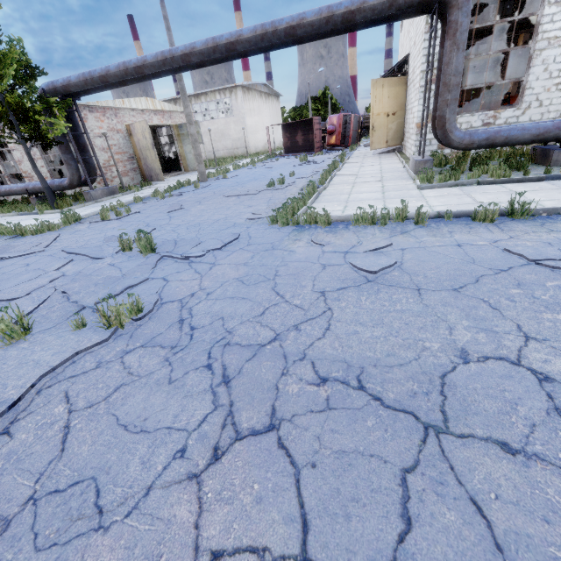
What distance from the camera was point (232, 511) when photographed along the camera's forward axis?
162 centimetres

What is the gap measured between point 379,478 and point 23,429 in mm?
2783

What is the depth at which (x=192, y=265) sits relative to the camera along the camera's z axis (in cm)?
514

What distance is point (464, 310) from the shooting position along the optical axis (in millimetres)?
3000

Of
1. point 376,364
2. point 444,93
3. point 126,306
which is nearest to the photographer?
point 376,364

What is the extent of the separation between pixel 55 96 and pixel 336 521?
18.7m

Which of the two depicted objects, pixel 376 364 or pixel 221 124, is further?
pixel 221 124

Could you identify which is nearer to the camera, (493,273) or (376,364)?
(376,364)

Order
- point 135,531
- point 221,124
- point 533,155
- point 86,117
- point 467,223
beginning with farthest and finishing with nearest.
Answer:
point 221,124 > point 86,117 > point 533,155 > point 467,223 > point 135,531

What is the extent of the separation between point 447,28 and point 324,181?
5.47m

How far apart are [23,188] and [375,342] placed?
21199mm

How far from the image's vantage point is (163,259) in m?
5.59

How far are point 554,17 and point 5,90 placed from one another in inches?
942

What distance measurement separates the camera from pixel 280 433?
2010 millimetres

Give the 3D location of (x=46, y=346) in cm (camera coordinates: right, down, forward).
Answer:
(-276, 78, 330)

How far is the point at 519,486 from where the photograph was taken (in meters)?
1.56

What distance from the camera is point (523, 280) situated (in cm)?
337

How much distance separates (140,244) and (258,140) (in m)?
37.9

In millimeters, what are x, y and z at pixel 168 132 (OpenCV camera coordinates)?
(-15315, -20240, 38438)

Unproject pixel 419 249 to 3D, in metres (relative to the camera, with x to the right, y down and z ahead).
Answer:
(2.25, -0.50, 4.54)

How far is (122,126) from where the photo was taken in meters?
19.5

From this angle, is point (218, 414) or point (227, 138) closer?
point (218, 414)

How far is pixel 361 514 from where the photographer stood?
1534 millimetres
